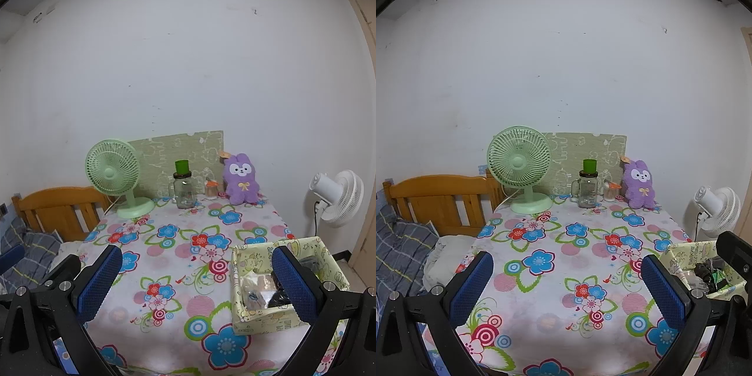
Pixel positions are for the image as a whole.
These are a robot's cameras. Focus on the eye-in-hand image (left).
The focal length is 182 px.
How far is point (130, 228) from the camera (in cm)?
61.6
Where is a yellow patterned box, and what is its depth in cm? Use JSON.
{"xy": [259, 320], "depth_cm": 20.3}
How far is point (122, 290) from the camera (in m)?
0.360
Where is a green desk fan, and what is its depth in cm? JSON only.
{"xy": [114, 182], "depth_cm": 58.7}
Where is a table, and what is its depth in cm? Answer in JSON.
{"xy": [168, 341], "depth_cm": 24.4}
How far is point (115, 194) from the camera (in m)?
0.631
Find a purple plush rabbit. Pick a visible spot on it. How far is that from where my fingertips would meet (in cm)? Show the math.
Where the fingertips would meet: at (198, 245), depth ≈ 12.9 cm
Purple plush rabbit: at (241, 180), depth ≈ 69.0 cm
Ahead = object depth − fingertip depth = 69.0 − 12.9 = 56.1 cm
Right of the fingertips ≈ 17.4 cm
Down from the fingertips ≈ -9.6 cm
Straight-line distance = √(ahead² + right² + down²) = √(56.1² + 17.4² + (-9.6)²) = 59.5 cm
